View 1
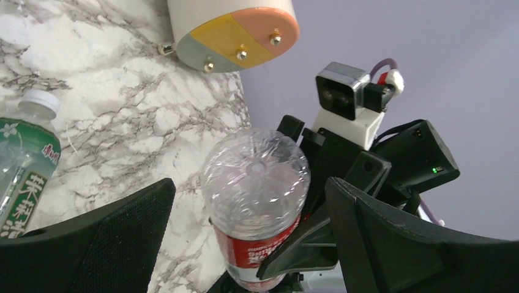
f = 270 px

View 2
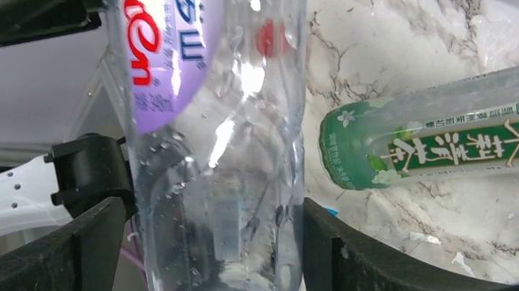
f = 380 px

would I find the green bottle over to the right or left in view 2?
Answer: right
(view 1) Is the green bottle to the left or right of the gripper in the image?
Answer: left
